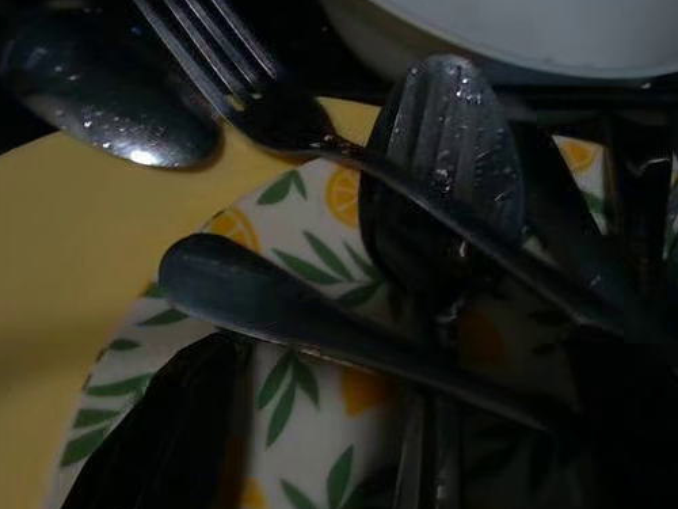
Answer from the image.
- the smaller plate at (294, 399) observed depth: 4.3 in.
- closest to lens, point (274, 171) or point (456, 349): Point (456, 349).
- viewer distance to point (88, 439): 4.2 in.
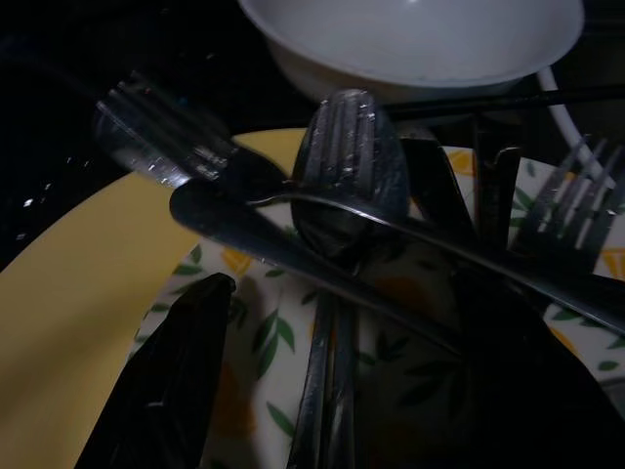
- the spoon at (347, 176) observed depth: 4.2 in.
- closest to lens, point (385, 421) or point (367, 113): Point (385, 421).
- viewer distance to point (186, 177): 5.0 in.
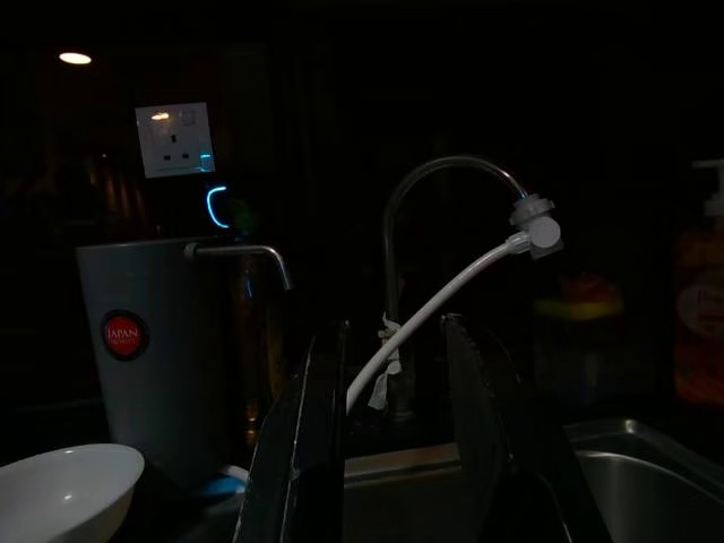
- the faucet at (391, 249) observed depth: 21.1 in.
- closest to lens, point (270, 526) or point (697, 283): Point (270, 526).
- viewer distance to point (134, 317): 16.7 in.
